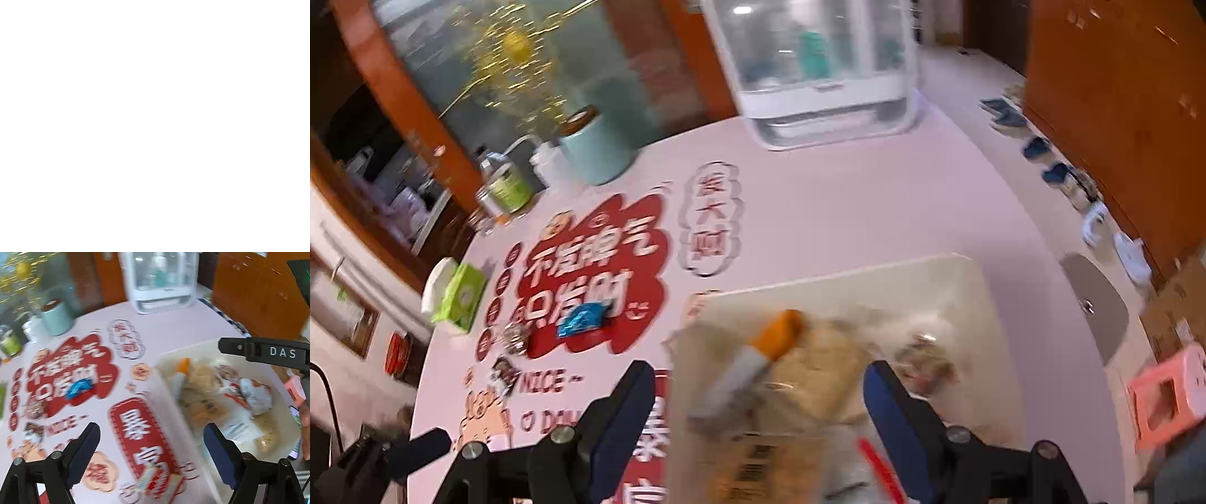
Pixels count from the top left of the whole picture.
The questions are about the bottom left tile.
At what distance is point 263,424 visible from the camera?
0.27 meters

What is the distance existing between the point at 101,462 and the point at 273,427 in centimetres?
40.6

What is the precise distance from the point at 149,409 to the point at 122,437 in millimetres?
87

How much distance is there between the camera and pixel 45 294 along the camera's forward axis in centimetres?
43.3

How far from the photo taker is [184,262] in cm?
40.1

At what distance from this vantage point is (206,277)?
2.32m

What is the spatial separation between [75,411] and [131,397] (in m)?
0.15

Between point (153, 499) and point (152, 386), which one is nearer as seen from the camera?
point (153, 499)

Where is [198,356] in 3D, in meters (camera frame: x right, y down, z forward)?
(0.105, -0.053, 0.356)

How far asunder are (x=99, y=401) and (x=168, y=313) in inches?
16.50

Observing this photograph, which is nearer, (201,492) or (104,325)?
(201,492)

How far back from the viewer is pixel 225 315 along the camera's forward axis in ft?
5.98

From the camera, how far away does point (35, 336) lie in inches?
17.54

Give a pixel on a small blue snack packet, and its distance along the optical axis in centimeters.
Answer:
(79, 387), 33.9 centimeters

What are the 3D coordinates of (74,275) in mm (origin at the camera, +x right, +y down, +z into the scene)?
(-330, -436, 450)

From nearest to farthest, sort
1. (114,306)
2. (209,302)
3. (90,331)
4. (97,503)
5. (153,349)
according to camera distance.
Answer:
(97,503)
(153,349)
(90,331)
(114,306)
(209,302)

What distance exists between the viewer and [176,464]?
263 mm

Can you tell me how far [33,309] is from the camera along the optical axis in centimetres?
43.9
